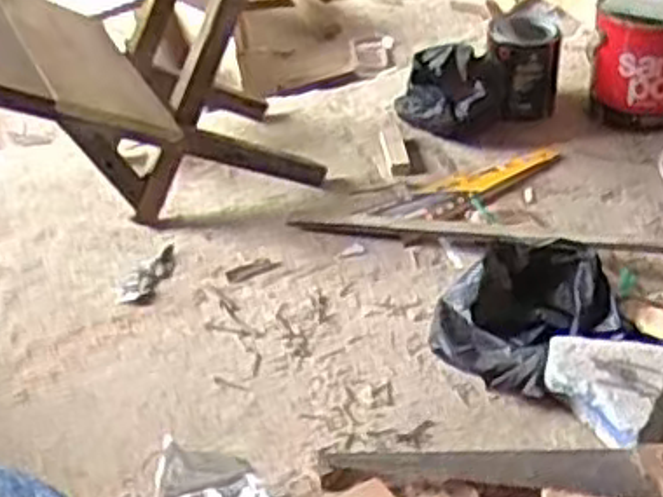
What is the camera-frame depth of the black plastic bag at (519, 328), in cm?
107.8
